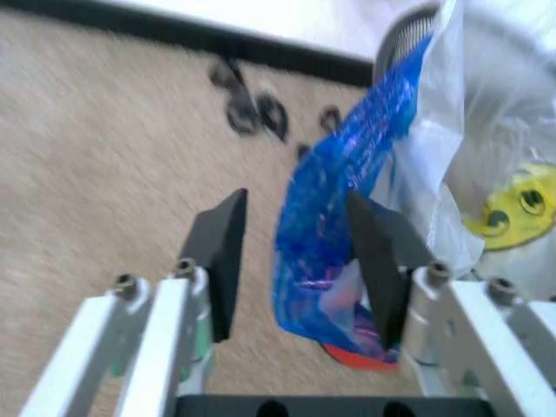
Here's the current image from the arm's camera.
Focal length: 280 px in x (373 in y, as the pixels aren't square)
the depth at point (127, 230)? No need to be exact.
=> Point (127, 230) lies at roughly 38 centimetres from the camera.
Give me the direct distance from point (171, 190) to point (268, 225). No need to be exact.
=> Point (171, 190) and point (268, 225) sit about 15 centimetres from each other.
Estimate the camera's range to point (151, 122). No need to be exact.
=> In camera coordinates, point (151, 122) has a depth of 45 centimetres.
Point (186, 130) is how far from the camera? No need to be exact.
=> From the viewpoint of this photo, point (186, 130) is 46 centimetres away.
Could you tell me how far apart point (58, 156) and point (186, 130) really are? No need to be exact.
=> The 3D distance between point (58, 156) and point (186, 130) comes to 18 centimetres.
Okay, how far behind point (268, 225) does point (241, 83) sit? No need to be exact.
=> The distance from the camera to point (241, 83) minus the distance to point (268, 225) comes out to 9 centimetres.
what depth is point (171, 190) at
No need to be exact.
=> The distance between the lens and point (171, 190) is 42 centimetres.
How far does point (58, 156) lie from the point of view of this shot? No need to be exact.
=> The z-distance from the camera to point (58, 156) is 40 centimetres.
